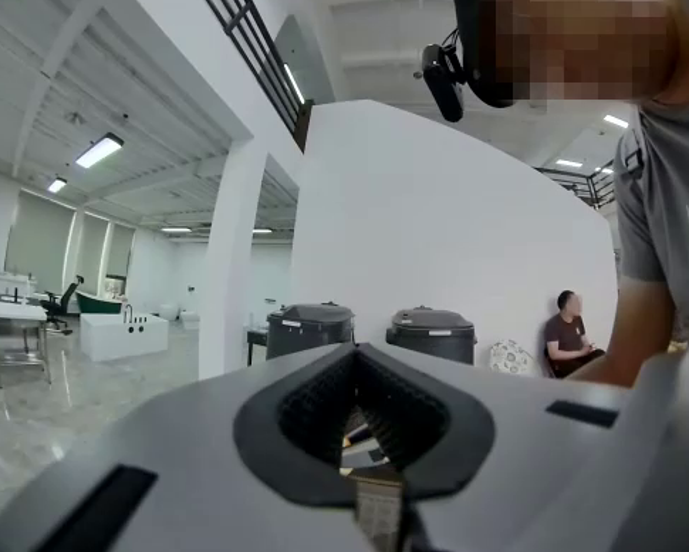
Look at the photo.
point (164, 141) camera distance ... 1.66 m
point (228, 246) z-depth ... 1.39 m
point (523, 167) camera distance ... 1.91 m
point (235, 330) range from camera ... 1.46 m
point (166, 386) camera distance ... 2.38 m
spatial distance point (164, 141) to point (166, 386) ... 3.13 m
